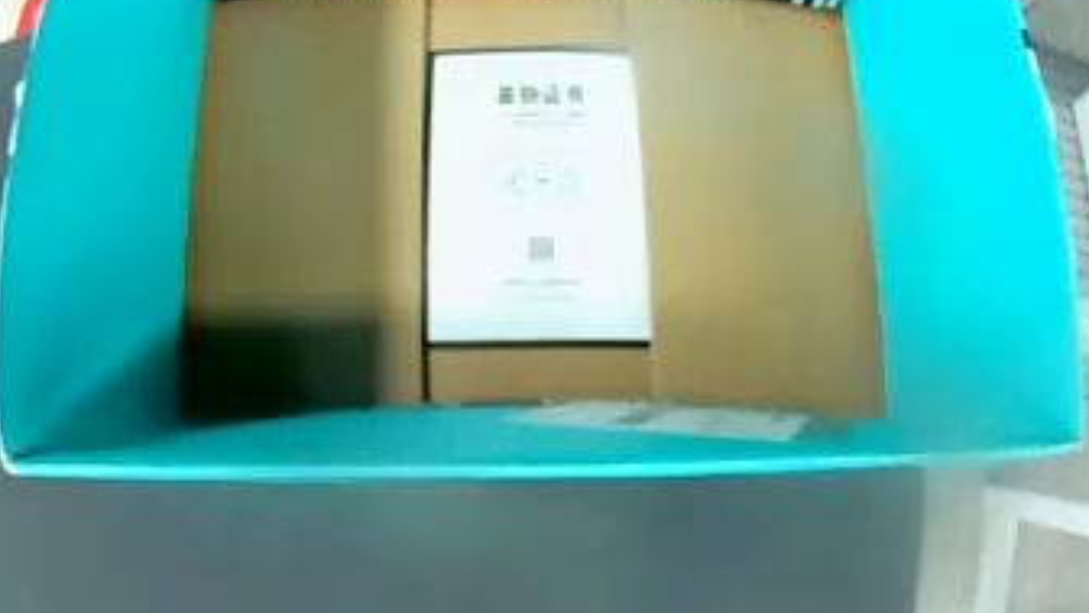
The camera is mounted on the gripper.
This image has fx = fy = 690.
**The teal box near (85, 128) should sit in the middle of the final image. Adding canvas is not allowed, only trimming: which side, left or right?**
right

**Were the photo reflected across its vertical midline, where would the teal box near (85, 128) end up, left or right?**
right

